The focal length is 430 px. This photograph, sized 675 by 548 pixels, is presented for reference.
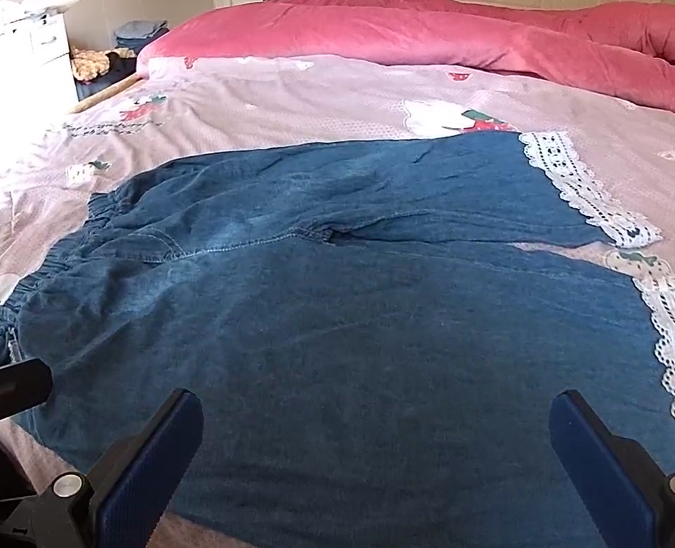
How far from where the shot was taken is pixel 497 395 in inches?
7.57

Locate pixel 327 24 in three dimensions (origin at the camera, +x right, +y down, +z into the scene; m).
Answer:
(-0.032, -0.520, 0.783)

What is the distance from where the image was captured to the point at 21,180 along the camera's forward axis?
480mm

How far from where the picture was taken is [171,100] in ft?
2.272

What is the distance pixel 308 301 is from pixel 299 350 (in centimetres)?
3.7

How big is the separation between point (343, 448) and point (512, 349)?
101 millimetres

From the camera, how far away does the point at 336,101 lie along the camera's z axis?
22.73 inches

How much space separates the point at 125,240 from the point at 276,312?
0.507 feet

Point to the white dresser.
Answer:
(5,48)

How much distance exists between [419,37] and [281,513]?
31.16 inches

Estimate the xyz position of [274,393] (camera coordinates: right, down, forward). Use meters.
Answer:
(-0.032, 0.059, 0.207)

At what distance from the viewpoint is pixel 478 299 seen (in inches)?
9.42

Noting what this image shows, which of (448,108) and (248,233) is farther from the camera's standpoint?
(448,108)

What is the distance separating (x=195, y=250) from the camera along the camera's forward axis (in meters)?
0.305

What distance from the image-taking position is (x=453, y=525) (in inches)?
6.18

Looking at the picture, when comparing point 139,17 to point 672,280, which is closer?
point 672,280

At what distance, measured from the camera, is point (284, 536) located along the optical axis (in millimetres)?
164

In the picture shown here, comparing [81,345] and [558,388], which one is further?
[81,345]
